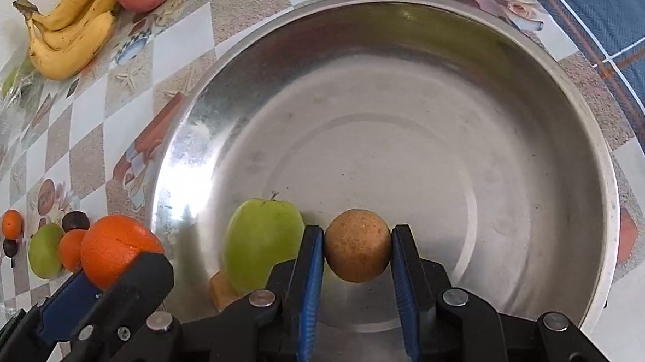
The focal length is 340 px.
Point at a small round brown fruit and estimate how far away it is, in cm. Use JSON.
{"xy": [357, 253], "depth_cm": 11.3}
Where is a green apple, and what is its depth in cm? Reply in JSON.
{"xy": [263, 244], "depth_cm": 13.7}
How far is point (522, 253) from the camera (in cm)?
13.9
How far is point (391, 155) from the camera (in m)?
0.174
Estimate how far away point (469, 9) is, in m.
0.154
